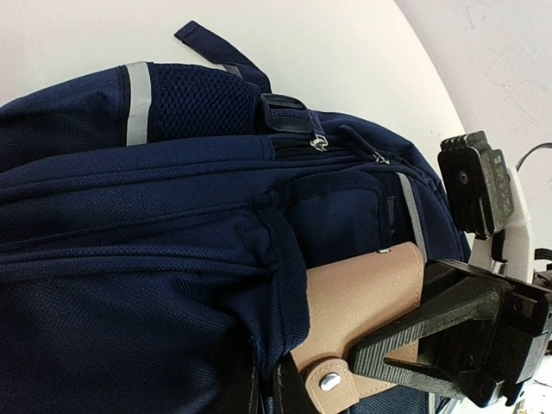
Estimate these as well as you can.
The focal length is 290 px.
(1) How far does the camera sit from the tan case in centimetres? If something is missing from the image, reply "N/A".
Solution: 10.6 cm
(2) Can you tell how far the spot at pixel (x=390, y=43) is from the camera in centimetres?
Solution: 38.2 cm
